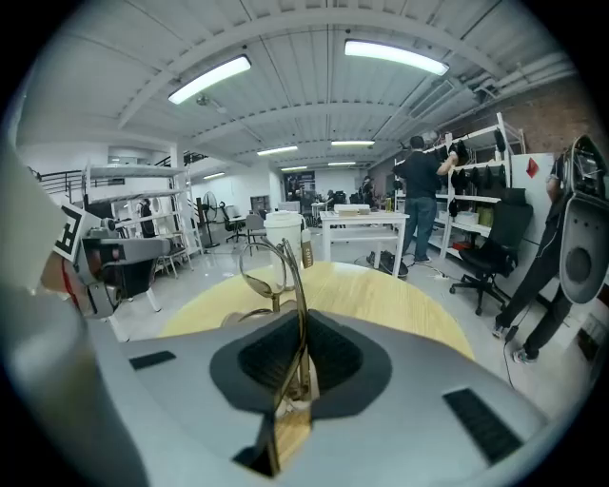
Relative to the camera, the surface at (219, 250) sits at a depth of 298 cm.
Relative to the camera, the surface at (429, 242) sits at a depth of 204 cm.
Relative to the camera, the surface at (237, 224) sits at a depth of 342 cm.
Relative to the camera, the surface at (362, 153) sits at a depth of 437 cm.
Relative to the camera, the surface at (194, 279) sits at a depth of 178 cm.
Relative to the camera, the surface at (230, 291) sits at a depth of 35 cm.
